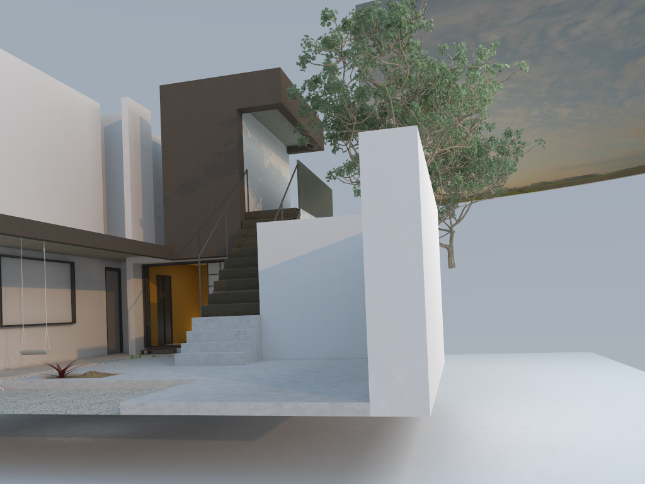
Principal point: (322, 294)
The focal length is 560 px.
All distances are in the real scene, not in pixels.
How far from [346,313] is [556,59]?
16.1 metres

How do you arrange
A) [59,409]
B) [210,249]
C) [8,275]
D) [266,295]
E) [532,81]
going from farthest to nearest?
[532,81]
[210,249]
[8,275]
[266,295]
[59,409]

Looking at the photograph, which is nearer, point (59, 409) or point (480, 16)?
point (59, 409)

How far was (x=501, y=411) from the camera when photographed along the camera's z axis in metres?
7.85

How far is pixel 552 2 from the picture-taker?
19870 mm

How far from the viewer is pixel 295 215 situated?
1147cm

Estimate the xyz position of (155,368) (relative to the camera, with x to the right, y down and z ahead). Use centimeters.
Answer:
(-247, 110, 823)

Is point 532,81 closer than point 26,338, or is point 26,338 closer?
point 26,338

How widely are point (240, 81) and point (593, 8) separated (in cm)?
1429

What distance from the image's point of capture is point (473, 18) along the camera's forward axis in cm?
2150

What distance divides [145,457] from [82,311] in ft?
22.5

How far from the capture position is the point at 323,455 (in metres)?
5.84

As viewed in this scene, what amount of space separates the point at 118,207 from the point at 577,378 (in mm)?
10911

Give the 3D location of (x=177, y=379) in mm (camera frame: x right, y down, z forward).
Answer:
(-1772, 1038, 6786)

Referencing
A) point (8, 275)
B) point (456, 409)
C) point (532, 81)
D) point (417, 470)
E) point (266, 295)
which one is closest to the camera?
point (417, 470)

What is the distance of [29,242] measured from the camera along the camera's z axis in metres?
9.56

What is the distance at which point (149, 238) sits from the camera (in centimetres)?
1315

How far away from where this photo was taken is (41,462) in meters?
6.05

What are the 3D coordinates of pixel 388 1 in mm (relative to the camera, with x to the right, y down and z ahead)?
(1005, -4471, 8490)

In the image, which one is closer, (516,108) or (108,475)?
(108,475)

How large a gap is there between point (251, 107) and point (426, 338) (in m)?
8.52

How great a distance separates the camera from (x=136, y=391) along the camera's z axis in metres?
6.66

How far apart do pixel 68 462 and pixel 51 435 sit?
1732 mm
